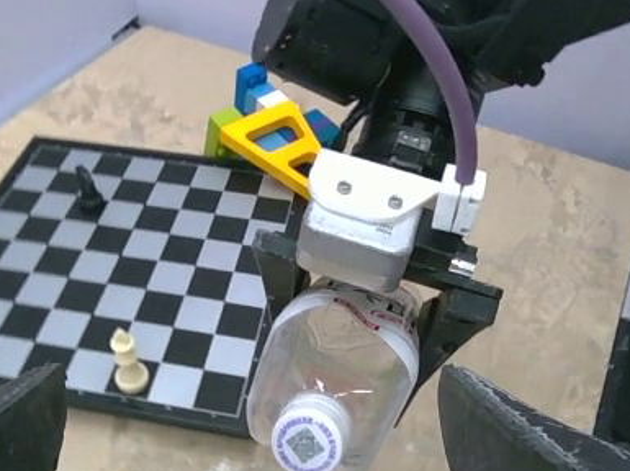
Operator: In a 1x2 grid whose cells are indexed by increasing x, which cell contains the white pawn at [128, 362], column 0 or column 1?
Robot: column 0
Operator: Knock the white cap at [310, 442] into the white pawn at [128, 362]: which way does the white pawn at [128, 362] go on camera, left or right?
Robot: left
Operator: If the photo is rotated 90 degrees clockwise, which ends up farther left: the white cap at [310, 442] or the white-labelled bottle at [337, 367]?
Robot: the white cap
